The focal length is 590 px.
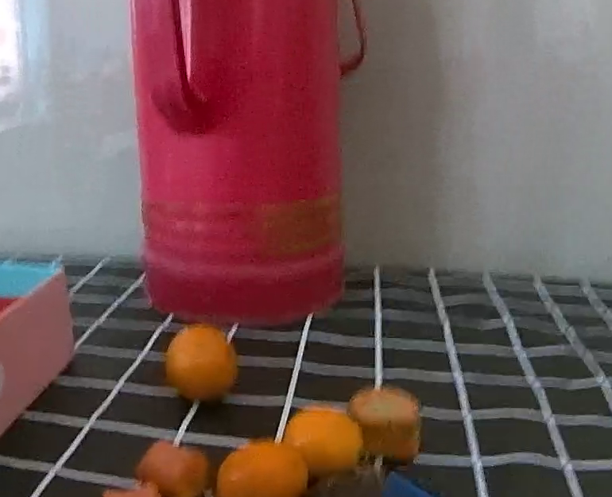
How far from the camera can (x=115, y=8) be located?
482mm

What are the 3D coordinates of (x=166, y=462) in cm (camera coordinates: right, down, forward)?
(-5.2, 8.1, 21.1)

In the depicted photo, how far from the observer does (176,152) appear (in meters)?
0.364

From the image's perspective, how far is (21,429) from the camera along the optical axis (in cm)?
25.5

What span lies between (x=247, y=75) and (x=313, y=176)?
0.259 ft

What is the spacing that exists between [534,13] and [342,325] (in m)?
0.315

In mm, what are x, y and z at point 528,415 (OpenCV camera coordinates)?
(119, 82, 287)

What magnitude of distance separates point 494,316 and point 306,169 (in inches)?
6.57

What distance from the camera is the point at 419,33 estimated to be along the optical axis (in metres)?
0.468

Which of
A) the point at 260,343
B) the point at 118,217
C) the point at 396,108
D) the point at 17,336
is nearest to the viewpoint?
the point at 17,336

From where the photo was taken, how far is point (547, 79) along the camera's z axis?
46.7 centimetres

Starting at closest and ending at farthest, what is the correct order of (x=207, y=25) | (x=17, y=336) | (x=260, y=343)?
(x=17, y=336) < (x=207, y=25) < (x=260, y=343)

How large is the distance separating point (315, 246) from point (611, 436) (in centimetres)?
22.1

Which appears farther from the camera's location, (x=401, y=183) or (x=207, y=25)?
(x=401, y=183)

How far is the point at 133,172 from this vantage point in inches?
20.35

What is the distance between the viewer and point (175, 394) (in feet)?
0.970

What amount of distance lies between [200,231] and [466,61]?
269mm

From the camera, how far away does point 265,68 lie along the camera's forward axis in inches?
13.66

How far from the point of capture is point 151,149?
0.379 m

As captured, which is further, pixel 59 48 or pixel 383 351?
pixel 59 48

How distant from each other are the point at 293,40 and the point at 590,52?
28.1 cm

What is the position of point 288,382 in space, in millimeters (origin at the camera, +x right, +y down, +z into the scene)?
(-8, 71, 313)
